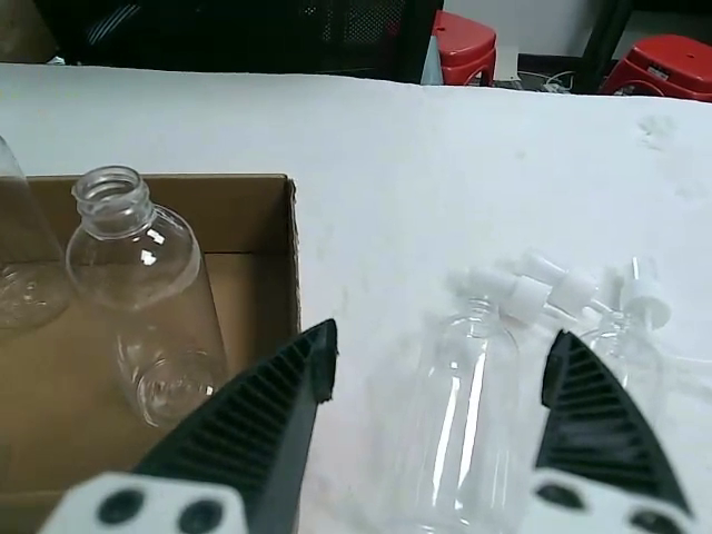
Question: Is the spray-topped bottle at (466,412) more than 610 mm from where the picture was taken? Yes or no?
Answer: No.

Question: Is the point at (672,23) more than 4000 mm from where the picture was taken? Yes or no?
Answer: No.

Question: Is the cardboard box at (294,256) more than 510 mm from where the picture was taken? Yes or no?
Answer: No.

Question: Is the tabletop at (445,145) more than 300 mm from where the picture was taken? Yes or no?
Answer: Yes.

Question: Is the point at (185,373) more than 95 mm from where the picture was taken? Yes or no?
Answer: Yes.

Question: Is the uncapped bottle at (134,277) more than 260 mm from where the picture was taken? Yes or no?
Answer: No.

